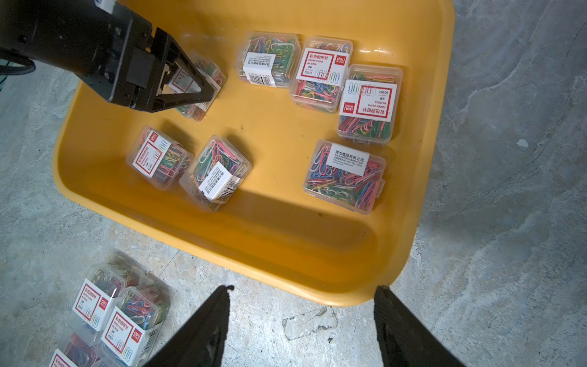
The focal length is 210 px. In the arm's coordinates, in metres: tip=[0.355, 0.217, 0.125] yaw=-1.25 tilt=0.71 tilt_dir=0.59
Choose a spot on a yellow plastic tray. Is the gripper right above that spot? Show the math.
Yellow plastic tray: at (323, 251)
Going straight down, the gripper lands at: (319, 270)
Error right in the picture ≈ -0.001 m
Error up in the picture ≈ 0.010 m
Picture right, in the arm's axes = (cos(yaw), sin(yaw)) = (cos(-1.25), sin(-1.25)) = (0.315, -0.949)
Picture up, in the arm's axes = (-sin(yaw), cos(yaw)) = (0.949, 0.315)
Move = error right * picture right + error up * picture up = -0.001 * (0.315, -0.949) + 0.010 * (0.949, 0.315) = (0.009, 0.004) m
Target = tip + move = (0.355, 0.217) + (0.009, 0.004) = (0.364, 0.221) m
Length of the move = sqrt(0.009^2 + 0.004^2) = 0.010 m
Lined up (within 0.02 m)? 0.010 < 0.02, so yes
